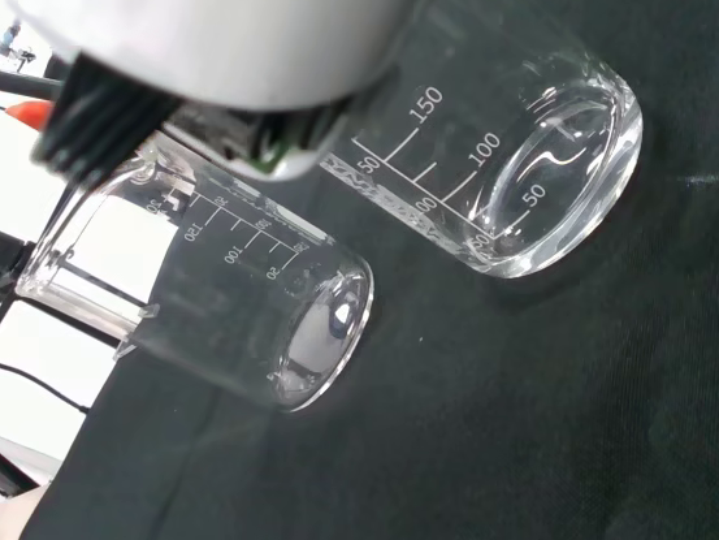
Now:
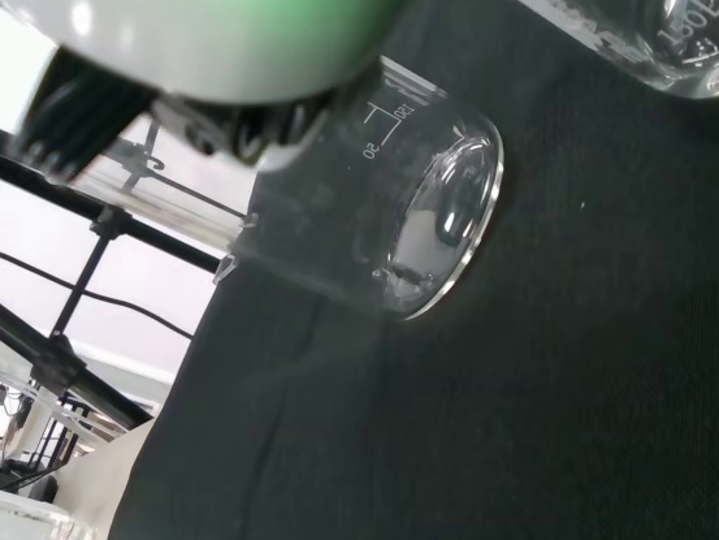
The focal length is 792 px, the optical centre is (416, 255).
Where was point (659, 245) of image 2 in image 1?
[462, 376]
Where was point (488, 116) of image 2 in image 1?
[364, 258]
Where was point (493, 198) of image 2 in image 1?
[364, 321]
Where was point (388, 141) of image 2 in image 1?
[286, 267]
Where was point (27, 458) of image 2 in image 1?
out of view
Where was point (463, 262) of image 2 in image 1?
[338, 369]
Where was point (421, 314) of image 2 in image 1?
[303, 408]
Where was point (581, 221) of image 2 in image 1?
[419, 351]
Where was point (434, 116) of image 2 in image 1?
[323, 254]
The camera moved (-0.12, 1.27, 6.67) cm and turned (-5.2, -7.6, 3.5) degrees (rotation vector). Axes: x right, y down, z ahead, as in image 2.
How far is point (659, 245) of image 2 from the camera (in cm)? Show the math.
In image 1: (462, 376)
Lens distortion: small
Corrected for the turn = (462, 376) rotated by (5.2, 7.6, -3.5) degrees = (573, 298)
Disparity in x = 573 - 659 = -86 px
Pixels from centre = 573 - 416 = 157 px
Depth = (focal length × move right - pixels from centre × move ahead) / disparity = (792 × (-0.12) - 157 × 6.67) / (-86) = (-95.04 - 1047.19) / (-86) = -1142.23 / (-86) = 13.3 cm
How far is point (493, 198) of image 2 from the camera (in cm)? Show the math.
In image 1: (364, 321)
Lens distortion: small
Corrected for the turn = (364, 321) rotated by (5.2, 7.6, -3.5) degrees = (471, 249)
Disparity in y = 249 - 198 = 51 px
Pixels from centre = 249 - 255 = -6 px
Depth = (focal length × move down - pixels from centre × move ahead) / disparity = (792 × 1.27 - (-6) × 6.67) / 51 = (1005.84 - (-40.02)) / 51 = 1045.86 / 51 = 20.5 cm
